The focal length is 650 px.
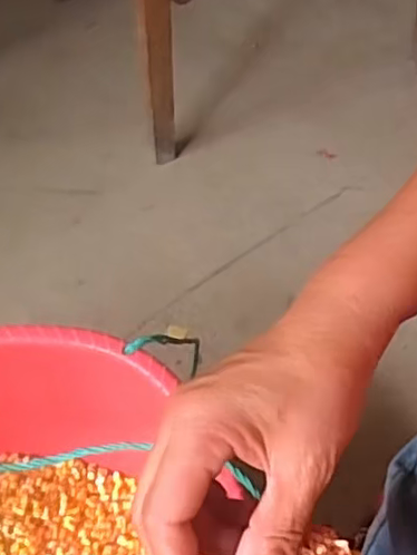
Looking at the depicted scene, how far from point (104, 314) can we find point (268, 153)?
0.422 meters

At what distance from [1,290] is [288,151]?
541 millimetres

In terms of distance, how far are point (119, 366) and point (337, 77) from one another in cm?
88.1

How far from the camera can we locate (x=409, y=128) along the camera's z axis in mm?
1200

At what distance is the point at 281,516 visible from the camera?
275 millimetres

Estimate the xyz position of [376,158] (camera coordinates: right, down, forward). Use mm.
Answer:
(310, -220, 1158)

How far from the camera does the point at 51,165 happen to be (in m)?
1.147

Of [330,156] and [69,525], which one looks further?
[330,156]

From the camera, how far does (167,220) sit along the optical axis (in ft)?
3.497

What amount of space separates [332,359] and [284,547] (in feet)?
0.251

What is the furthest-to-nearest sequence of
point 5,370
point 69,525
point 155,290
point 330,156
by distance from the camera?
point 330,156 > point 155,290 > point 69,525 > point 5,370

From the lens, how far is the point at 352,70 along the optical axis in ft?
4.238

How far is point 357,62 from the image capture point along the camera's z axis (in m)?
1.311

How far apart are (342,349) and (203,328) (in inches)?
25.98

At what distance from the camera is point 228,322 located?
0.947 metres

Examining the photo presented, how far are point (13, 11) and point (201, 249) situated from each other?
75.6 cm

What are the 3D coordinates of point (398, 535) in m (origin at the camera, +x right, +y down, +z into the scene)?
(0.104, 0.137, 0.361)

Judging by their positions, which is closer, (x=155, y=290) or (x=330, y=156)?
(x=155, y=290)

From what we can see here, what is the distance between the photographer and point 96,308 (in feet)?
3.234

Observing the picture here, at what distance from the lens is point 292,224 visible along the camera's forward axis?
1054 mm

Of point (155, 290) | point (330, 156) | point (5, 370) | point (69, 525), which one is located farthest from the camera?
point (330, 156)

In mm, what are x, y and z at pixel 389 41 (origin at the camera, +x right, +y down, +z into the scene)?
(398, -519, 1354)
